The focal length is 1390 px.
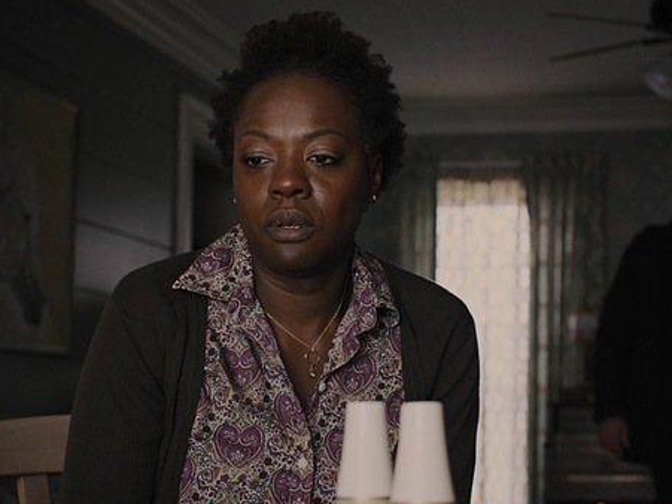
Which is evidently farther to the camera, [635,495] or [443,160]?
[443,160]

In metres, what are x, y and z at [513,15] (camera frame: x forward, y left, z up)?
(7.10, -0.90, 1.20)

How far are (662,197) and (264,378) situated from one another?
24.4 feet

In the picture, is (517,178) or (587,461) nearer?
(587,461)

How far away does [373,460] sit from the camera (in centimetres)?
102

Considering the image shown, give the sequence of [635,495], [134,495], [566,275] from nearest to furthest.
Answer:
1. [134,495]
2. [635,495]
3. [566,275]

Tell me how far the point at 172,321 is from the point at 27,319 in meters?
3.88

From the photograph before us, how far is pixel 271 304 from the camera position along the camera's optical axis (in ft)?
6.54

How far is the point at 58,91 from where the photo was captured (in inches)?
234

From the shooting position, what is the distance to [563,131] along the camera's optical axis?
919cm

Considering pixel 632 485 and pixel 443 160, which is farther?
pixel 443 160

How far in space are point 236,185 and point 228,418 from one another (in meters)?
0.31

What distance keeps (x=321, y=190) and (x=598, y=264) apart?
734 cm

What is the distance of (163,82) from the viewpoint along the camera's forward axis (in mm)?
7241

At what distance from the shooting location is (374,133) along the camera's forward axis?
6.80 ft

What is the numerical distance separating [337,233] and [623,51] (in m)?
6.09

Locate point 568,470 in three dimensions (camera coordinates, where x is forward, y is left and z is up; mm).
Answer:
(6531, -1102, -1037)

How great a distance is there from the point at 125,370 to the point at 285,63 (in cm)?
49

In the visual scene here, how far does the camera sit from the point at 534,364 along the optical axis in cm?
912

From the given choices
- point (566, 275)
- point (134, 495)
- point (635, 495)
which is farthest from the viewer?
point (566, 275)

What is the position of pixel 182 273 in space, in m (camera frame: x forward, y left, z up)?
(1.99, 0.22, -0.03)

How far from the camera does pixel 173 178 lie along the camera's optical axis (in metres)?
7.35

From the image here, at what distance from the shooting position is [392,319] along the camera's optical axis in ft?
6.62
